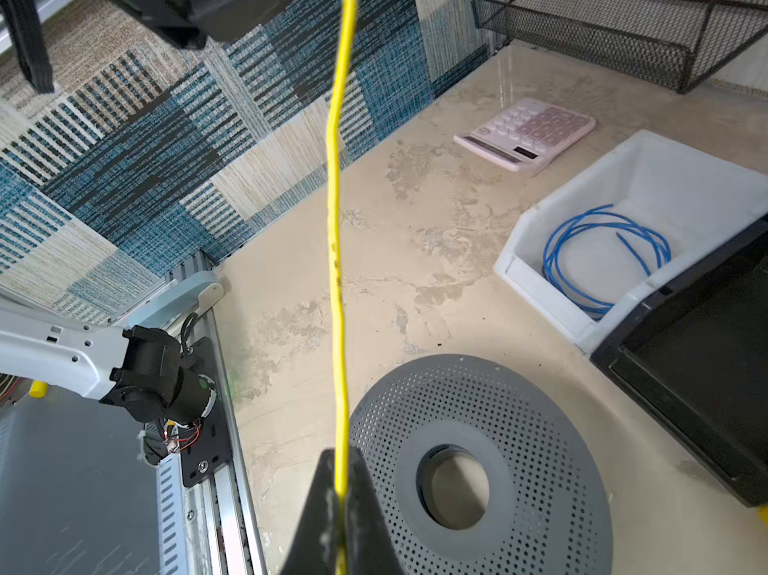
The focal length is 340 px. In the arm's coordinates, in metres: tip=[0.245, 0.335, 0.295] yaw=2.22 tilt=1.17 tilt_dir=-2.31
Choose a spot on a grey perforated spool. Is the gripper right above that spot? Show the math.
Grey perforated spool: pixel (448, 400)
Going straight down, the gripper lands at: (453, 529)
Error right in the image ≈ 0.014 m
Error up in the image ≈ 0.086 m
Image right, in the arm's axes = (cos(yaw), sin(yaw)) = (cos(2.22), sin(2.22)) = (-0.605, 0.797)
Image up, in the arm's axes = (-sin(yaw), cos(yaw)) = (-0.797, -0.605)
Move = error right * image right + error up * image up = 0.014 * (-0.605, 0.797) + 0.086 * (-0.797, -0.605) = (-0.077, -0.041) m
Target = tip + move = (0.245, 0.335) + (-0.077, -0.041) = (0.168, 0.294) m
Length of the move = sqrt((-0.077)^2 + (-0.041)^2) = 0.087 m
Lined up (within 0.02 m)? 0.087 >= 0.02, so no
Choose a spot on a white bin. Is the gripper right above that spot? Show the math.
White bin: pixel (685, 193)
Going straight down, the gripper lands at: (453, 529)
Error right in the image ≈ 0.264 m
Error up in the image ≈ 0.238 m
Image right, in the arm's axes = (cos(yaw), sin(yaw)) = (cos(2.22), sin(2.22)) = (-0.605, 0.797)
Image up, in the arm's axes = (-sin(yaw), cos(yaw)) = (-0.797, -0.605)
Move = error right * image right + error up * image up = 0.264 * (-0.605, 0.797) + 0.238 * (-0.797, -0.605) = (-0.349, 0.066) m
Target = tip + move = (0.245, 0.335) + (-0.349, 0.066) = (-0.104, 0.401) m
Length of the move = sqrt((-0.349)^2 + 0.066^2) = 0.355 m
Lined up (within 0.02 m)? 0.355 >= 0.02, so no
